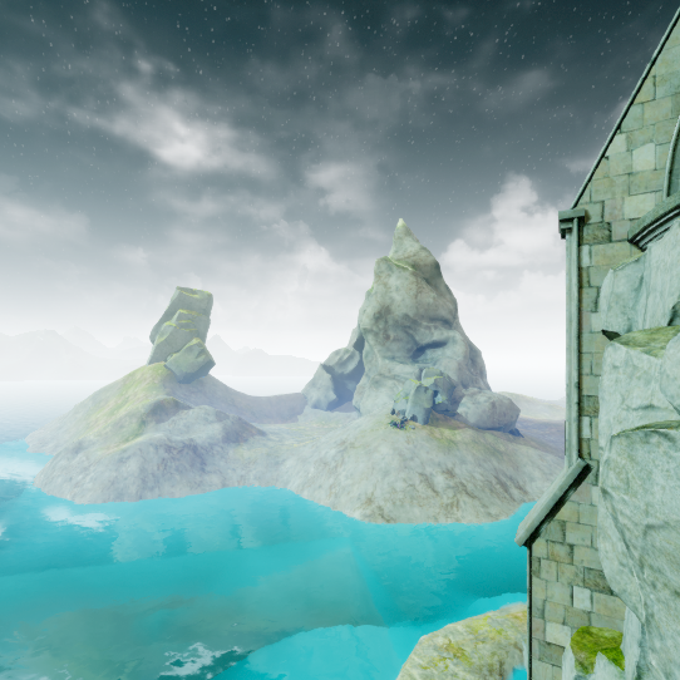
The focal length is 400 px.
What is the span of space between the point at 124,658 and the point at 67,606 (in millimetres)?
7918

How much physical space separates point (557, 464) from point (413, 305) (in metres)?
24.9

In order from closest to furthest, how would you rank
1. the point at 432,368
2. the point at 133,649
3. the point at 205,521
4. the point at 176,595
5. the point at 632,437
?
the point at 632,437 → the point at 133,649 → the point at 176,595 → the point at 205,521 → the point at 432,368

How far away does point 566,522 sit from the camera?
7.75m

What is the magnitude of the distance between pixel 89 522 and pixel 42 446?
31654mm

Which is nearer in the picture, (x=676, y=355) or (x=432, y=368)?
(x=676, y=355)

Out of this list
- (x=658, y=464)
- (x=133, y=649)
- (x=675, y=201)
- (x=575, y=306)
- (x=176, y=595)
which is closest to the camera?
(x=658, y=464)

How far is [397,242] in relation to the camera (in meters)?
58.1

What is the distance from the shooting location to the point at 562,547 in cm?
775

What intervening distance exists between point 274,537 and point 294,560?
4.97 meters

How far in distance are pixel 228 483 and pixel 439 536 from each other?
21.6 meters

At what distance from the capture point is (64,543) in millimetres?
30893

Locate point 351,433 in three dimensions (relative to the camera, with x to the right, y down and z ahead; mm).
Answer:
(1216, 9898, 41722)

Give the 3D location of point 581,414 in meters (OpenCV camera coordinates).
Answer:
(4.65, 1.46, 7.75)

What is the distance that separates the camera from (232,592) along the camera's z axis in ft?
90.0

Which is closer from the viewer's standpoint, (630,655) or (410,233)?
(630,655)

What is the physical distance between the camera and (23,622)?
25.7 m

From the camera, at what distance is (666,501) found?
202 cm

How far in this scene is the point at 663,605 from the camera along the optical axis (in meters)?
2.23

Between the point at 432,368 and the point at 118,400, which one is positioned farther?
the point at 118,400

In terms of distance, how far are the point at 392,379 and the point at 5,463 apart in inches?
2073

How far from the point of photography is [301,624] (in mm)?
25019

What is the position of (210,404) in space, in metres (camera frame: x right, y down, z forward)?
(-20.77, 10.43, 63.27)
